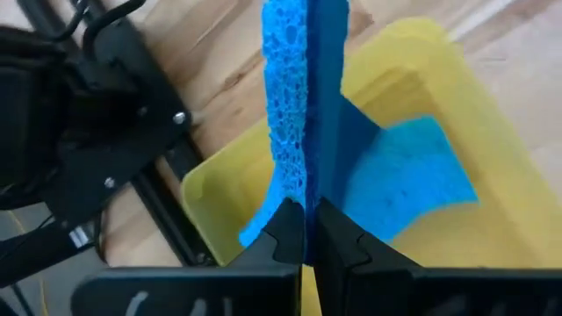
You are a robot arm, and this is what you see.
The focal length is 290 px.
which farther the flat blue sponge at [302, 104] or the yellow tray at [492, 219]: the yellow tray
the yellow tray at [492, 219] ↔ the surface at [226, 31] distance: 25.0 cm
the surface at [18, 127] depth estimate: 15.3 cm
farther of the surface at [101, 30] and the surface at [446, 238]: the surface at [101, 30]
